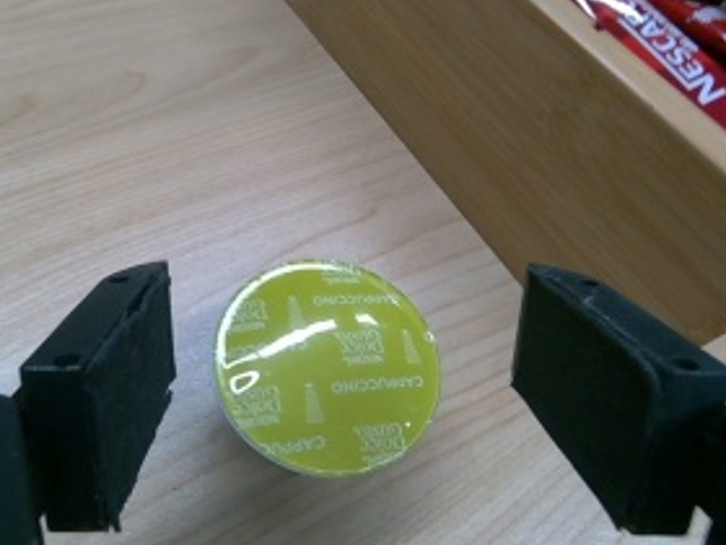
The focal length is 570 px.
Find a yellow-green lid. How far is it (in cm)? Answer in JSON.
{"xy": [325, 359], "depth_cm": 12.6}
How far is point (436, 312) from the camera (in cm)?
18.3
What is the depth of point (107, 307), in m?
0.07
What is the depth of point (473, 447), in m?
0.16
